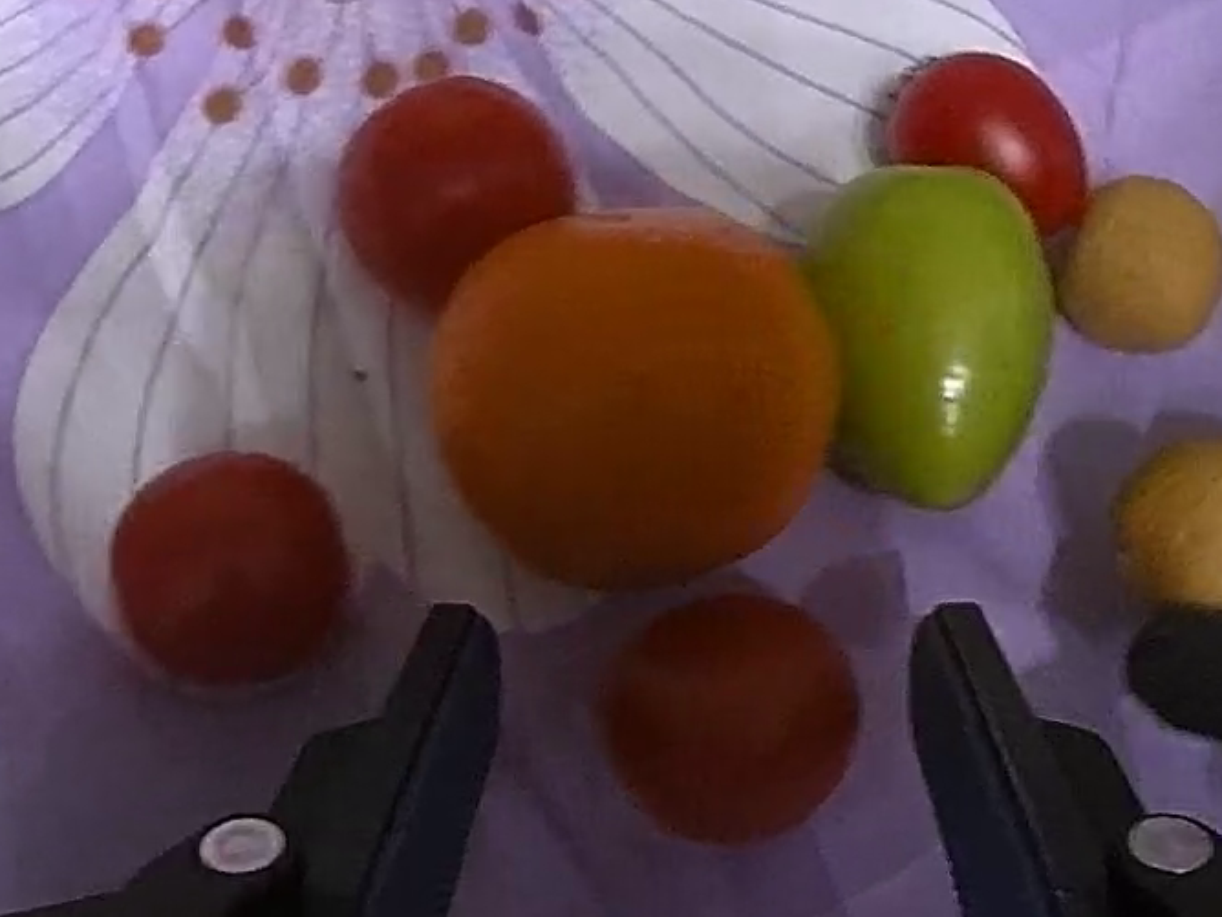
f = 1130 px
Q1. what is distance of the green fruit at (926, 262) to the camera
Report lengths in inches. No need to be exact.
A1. 5

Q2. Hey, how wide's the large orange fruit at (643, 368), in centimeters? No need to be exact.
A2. 4

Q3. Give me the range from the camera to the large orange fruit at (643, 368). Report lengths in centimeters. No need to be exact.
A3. 11

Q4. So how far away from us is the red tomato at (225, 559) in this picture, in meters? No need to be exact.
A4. 0.11

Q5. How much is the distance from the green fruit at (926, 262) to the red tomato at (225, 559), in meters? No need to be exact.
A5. 0.09

